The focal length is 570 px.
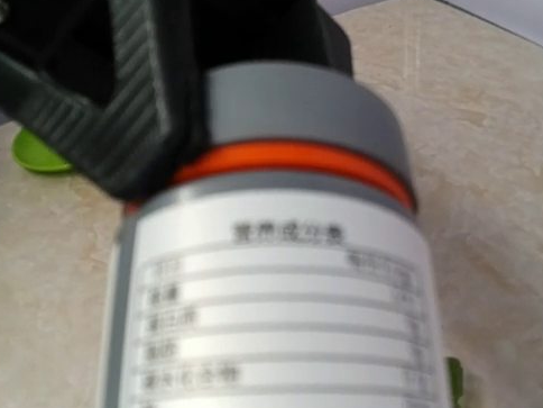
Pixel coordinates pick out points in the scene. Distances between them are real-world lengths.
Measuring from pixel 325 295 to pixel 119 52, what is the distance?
0.051 m

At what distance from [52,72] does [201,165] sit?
69 mm

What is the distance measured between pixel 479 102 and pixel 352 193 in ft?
1.851

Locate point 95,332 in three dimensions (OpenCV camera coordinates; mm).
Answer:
(-129, 94, 407)

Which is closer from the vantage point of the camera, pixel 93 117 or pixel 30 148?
pixel 93 117

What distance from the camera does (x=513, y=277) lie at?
0.400 meters

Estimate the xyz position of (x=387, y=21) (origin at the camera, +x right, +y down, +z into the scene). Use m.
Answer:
(0.165, -0.258, 0.783)

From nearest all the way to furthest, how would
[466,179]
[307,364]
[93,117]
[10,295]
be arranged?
[307,364] → [93,117] → [10,295] → [466,179]

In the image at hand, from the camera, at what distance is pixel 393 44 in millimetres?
721

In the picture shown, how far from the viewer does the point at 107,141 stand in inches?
3.36

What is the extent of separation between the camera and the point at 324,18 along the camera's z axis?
0.496ft

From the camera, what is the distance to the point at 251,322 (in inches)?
2.52

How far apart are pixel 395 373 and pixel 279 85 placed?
0.044 m

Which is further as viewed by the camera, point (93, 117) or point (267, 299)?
point (93, 117)

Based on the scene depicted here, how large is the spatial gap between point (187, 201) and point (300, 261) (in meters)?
0.017

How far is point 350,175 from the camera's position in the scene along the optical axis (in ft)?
0.257

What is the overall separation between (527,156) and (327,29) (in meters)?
0.422

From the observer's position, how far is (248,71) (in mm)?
86

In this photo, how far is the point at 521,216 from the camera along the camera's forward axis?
448 millimetres

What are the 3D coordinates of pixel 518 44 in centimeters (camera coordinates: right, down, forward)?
(31.9, -20.4, 68.7)

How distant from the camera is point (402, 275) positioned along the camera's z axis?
7.3 cm

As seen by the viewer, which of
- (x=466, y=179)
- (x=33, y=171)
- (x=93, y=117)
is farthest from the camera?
(x=33, y=171)

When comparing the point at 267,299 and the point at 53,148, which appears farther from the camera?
the point at 53,148
